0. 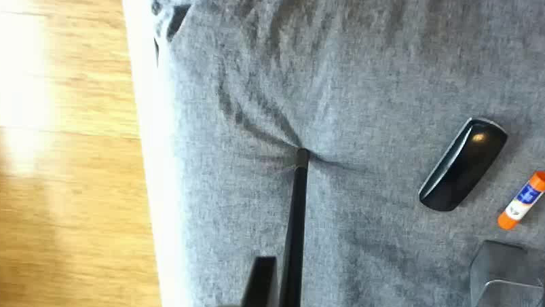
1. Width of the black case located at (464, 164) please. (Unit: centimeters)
6.5cm
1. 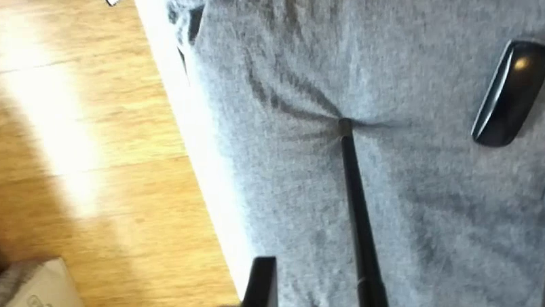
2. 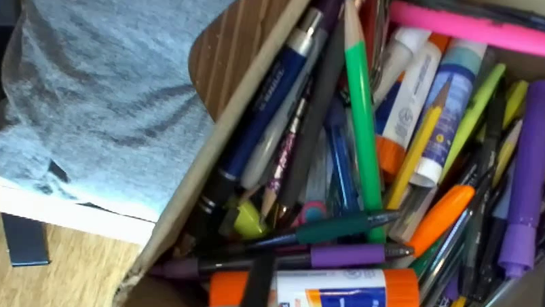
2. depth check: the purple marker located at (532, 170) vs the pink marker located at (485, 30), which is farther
the purple marker
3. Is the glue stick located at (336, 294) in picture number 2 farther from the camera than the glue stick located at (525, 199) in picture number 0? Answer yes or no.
no
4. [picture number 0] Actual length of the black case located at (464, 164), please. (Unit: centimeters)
15.5cm
